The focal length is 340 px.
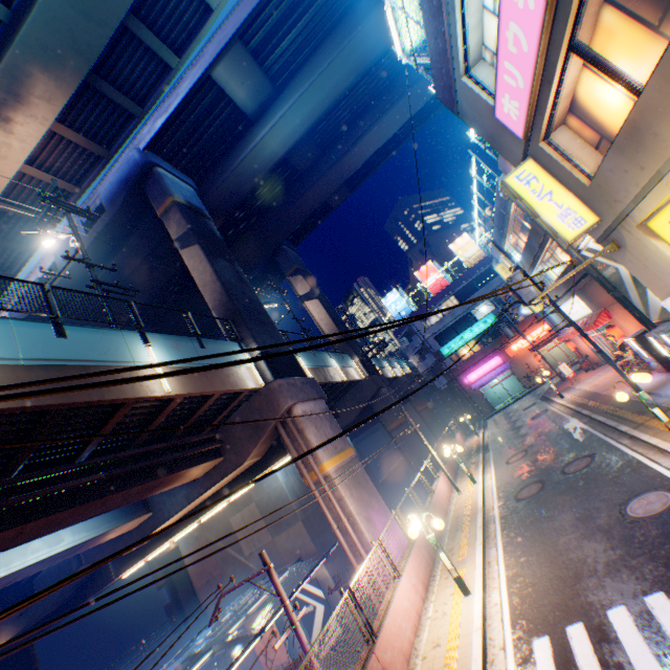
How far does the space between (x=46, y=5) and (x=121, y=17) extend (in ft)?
7.84

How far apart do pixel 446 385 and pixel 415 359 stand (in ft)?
18.5

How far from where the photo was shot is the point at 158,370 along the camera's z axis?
430 inches

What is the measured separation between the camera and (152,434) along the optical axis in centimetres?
1288

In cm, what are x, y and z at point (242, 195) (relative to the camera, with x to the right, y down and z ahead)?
(-687, -1036, 2483)

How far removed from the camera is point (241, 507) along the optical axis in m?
27.0

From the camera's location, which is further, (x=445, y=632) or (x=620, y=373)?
(x=620, y=373)

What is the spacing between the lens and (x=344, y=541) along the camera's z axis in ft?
43.3

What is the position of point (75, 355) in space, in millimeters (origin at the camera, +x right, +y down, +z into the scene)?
(-6943, 547, 8977)

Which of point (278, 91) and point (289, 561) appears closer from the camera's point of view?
point (278, 91)

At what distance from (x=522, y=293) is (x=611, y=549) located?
39.5 feet

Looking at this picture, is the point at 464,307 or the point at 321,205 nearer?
the point at 321,205

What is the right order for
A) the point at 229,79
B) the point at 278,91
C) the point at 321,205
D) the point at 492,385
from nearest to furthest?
the point at 229,79, the point at 278,91, the point at 321,205, the point at 492,385

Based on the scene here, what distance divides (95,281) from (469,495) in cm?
1892

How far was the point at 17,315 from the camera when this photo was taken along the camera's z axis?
23672mm

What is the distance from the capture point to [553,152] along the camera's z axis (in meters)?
8.28

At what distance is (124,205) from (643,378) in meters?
25.7

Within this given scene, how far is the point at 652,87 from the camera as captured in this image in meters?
5.01

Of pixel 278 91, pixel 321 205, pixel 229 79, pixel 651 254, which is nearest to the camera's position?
pixel 651 254

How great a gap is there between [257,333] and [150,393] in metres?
6.92

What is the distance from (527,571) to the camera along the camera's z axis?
895 centimetres

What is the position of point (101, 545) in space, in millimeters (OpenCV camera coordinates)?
(-12725, 11472, 18219)

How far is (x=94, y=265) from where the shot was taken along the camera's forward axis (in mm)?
12531
